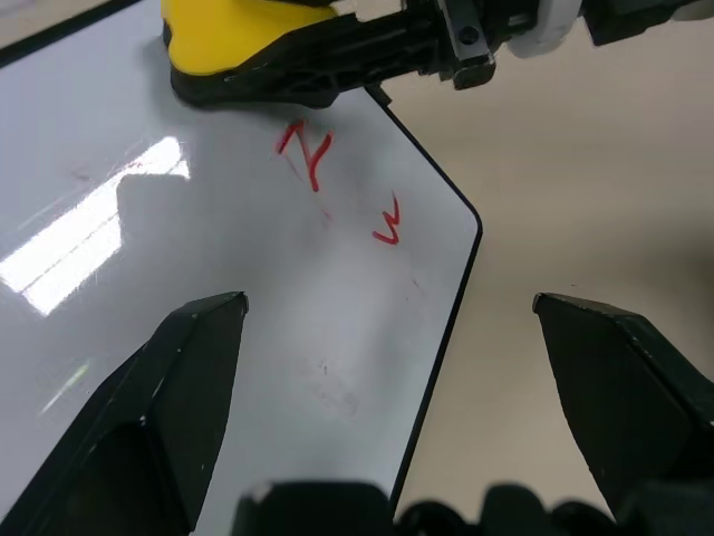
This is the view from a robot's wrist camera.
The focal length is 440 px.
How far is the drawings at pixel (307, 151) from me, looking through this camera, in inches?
7.9 in
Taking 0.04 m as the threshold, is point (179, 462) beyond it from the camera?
Yes
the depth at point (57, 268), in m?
0.129 m
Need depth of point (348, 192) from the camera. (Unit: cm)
20.9 cm
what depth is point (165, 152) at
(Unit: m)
0.161 m
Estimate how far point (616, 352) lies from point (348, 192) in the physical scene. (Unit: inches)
6.0 in
